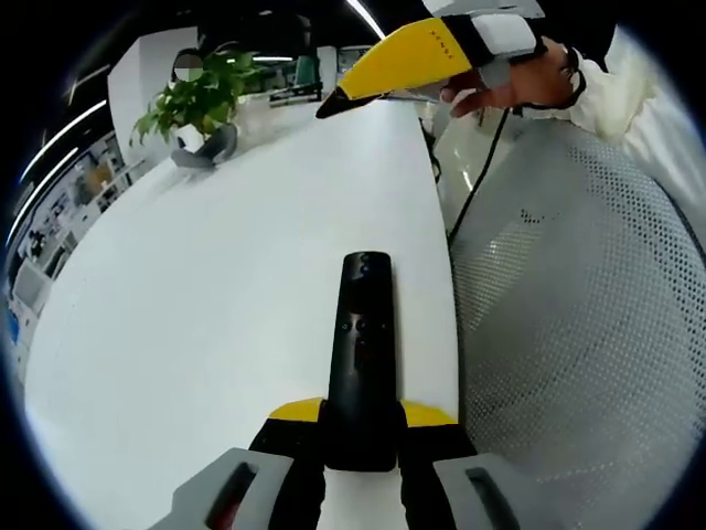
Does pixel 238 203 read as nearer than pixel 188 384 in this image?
No

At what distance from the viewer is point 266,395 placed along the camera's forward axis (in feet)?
0.41

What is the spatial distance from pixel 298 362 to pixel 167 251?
244 millimetres

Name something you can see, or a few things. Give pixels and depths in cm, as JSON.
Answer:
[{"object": "white table", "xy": [199, 330], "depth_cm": 15.2}]

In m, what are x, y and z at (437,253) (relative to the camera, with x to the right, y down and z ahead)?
(0.064, -0.026, 0.199)

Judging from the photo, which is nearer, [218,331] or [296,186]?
[218,331]

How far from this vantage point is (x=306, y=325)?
6.22 inches

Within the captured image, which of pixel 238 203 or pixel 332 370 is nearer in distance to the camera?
pixel 332 370

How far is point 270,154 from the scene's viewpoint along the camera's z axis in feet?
1.31

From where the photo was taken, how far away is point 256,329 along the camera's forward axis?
0.15 meters

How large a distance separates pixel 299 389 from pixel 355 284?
0.08 meters

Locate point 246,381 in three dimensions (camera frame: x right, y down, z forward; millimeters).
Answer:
(-78, 65, 130)

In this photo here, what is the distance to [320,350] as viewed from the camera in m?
0.15

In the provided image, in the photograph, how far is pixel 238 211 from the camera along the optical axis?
10.15 inches

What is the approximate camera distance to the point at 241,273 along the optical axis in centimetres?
19.0

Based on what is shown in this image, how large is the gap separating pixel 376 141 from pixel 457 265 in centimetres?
35.4

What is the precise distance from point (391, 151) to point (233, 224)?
0.29 meters

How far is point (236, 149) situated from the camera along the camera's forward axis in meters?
0.43
